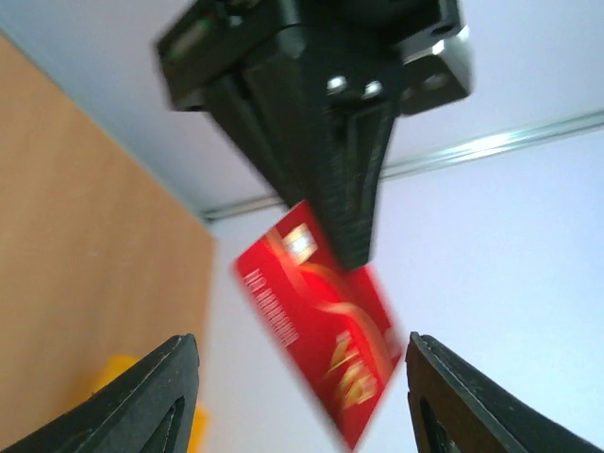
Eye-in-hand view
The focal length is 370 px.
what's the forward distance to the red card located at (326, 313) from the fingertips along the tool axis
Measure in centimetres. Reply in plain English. The red card located at (326, 313): 3.0 cm.
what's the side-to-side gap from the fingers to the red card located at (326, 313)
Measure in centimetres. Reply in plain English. Maybe 0.8 cm to the right.
